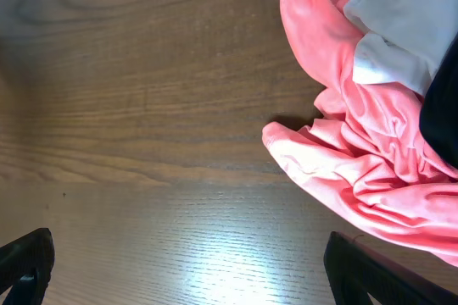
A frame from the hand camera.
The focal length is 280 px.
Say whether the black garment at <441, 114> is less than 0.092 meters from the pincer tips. No.
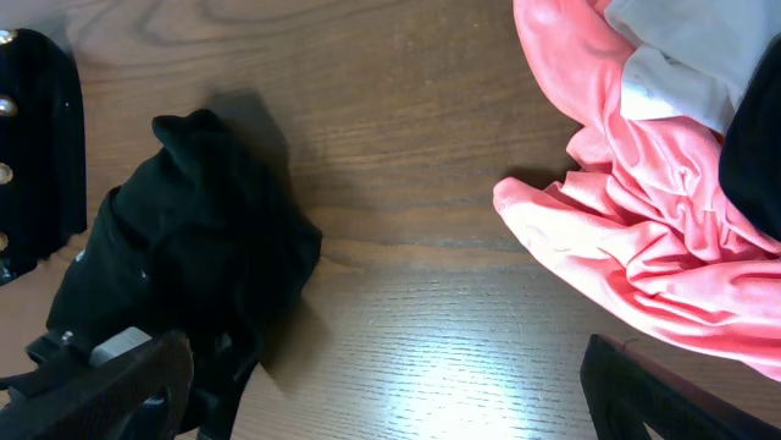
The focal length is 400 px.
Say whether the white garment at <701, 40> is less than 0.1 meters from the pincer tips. No.
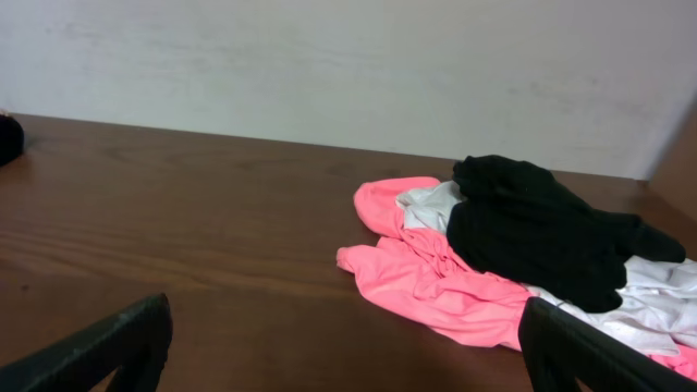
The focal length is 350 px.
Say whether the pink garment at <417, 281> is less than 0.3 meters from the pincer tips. Yes.
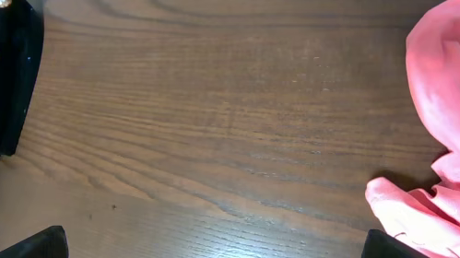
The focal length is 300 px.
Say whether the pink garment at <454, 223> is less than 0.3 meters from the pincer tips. Yes.
